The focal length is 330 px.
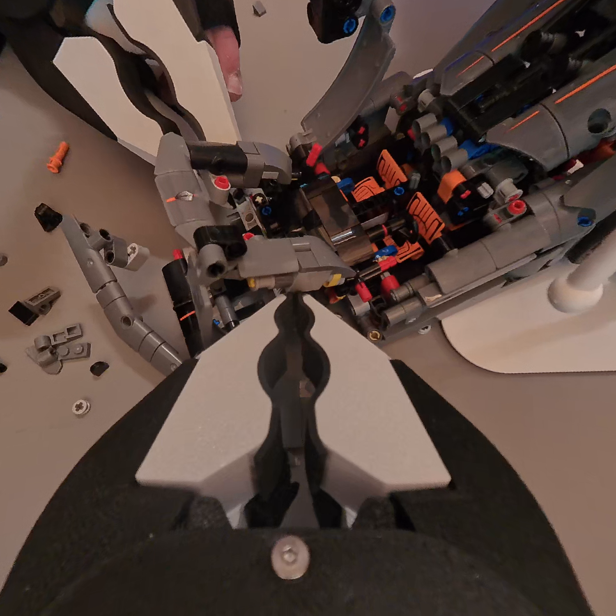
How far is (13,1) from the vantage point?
14.9 centimetres

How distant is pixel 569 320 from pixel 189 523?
208 mm

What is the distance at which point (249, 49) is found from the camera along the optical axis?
0.916 feet

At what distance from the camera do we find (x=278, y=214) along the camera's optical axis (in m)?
0.174

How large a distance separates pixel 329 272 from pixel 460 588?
106 millimetres

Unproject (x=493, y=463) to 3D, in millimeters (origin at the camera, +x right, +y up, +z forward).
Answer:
(38, -32, 67)

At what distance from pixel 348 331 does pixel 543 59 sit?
0.435ft

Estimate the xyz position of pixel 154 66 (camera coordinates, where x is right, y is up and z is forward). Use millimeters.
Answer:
(-91, 141, 200)

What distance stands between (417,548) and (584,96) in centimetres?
16.0

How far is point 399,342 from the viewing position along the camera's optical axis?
0.599 ft

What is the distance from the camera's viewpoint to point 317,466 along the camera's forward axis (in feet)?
0.236

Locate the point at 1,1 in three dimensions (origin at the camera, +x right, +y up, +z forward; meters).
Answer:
(-0.136, 0.134, 0.149)

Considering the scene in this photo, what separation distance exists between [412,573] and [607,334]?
197mm

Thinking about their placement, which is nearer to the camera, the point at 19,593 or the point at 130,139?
the point at 19,593

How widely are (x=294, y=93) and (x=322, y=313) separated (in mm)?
216

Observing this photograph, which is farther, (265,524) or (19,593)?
(265,524)

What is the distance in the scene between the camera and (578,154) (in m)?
0.147

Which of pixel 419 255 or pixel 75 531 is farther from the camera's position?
pixel 419 255

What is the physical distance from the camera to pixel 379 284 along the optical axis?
158 mm

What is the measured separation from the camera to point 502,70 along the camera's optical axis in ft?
0.473

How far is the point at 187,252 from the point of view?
20.2 centimetres
